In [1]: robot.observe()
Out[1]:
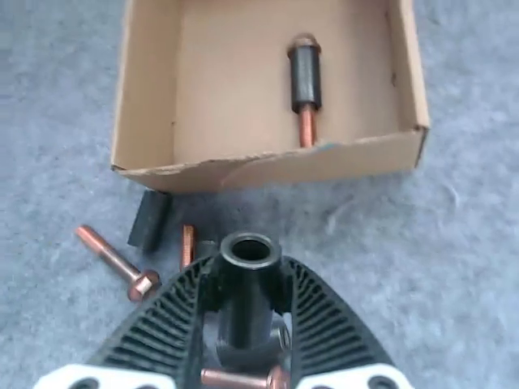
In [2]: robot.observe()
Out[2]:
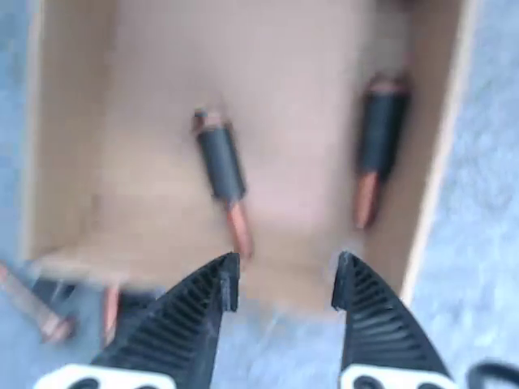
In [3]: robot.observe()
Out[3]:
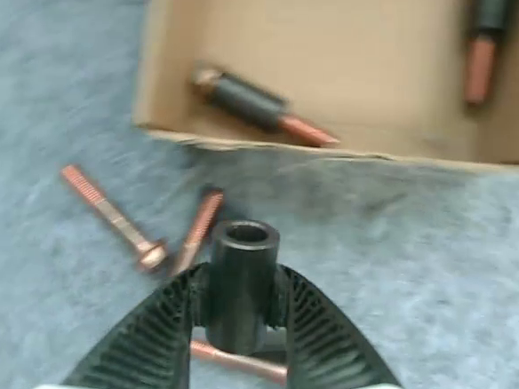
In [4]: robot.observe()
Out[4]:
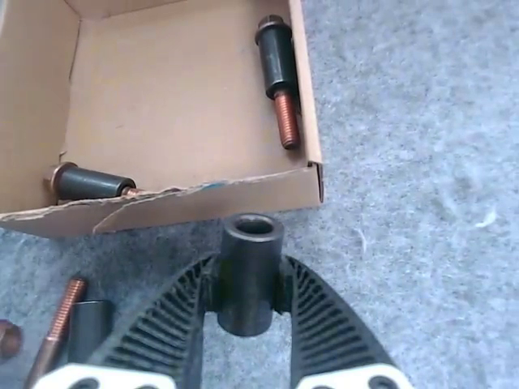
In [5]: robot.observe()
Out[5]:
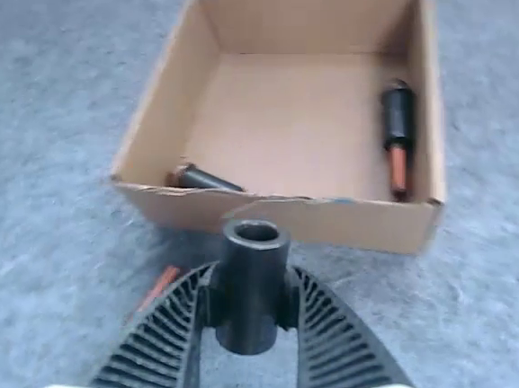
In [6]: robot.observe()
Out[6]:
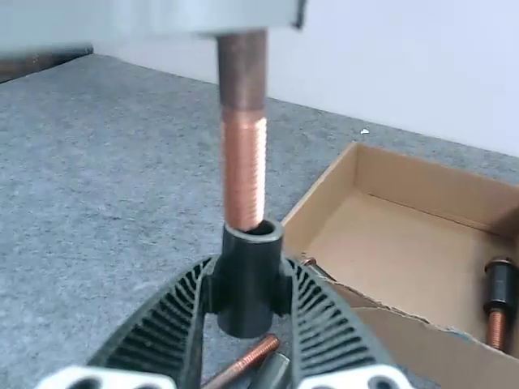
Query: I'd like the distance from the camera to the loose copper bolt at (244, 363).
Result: Estimated at 208 mm.
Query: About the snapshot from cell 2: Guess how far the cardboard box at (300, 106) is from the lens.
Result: That's 179 mm.
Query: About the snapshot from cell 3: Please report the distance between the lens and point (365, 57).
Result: Estimated at 195 mm.
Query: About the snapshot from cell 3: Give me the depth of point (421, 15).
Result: That's 191 mm.
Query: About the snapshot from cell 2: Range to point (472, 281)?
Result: About 192 mm.
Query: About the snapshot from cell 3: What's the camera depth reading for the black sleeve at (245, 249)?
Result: Its depth is about 107 mm.
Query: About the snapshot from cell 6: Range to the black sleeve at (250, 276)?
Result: I'd estimate 106 mm.
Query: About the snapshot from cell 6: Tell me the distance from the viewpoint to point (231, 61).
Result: Approximately 78 mm.
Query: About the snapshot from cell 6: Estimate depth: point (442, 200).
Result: Close to 306 mm.
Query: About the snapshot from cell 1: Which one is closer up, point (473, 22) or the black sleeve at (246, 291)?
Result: The black sleeve at (246, 291) is in front.
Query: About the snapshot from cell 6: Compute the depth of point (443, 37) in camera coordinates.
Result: Somewhere near 383 mm.
